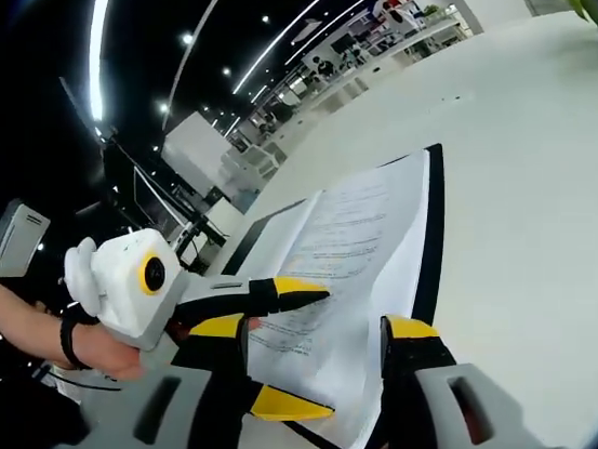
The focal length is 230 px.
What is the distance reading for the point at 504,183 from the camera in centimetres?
12.8

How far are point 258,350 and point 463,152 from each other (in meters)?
0.300

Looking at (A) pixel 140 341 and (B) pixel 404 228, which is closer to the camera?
(A) pixel 140 341

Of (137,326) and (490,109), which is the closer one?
(137,326)

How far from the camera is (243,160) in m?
3.559

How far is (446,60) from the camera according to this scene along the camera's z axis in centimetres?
42.7

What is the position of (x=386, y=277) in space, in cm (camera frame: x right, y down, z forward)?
(6.6, 4.1, 16.1)

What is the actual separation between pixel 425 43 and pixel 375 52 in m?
1.187

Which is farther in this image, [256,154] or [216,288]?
[256,154]

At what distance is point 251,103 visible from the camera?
4.738 m

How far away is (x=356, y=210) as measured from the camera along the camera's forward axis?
0.260 m

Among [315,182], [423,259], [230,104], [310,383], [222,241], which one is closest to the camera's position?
[310,383]

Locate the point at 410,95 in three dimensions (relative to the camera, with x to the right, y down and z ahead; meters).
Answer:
(0.256, -0.299, 0.423)

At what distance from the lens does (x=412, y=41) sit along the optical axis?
1.472 metres

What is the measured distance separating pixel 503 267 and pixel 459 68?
50.5 cm

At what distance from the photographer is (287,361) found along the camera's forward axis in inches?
6.60

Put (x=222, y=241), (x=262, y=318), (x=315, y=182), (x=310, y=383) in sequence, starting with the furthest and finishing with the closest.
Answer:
(x=222, y=241) → (x=315, y=182) → (x=262, y=318) → (x=310, y=383)

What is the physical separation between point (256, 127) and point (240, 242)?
4.832 meters

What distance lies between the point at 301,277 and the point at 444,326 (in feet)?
0.534

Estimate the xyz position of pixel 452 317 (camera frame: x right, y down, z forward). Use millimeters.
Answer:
(93, 58, 108)

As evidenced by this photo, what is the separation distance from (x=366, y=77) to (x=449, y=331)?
94.33 inches

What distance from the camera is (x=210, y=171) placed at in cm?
419.1

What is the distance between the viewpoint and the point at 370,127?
46.4 cm
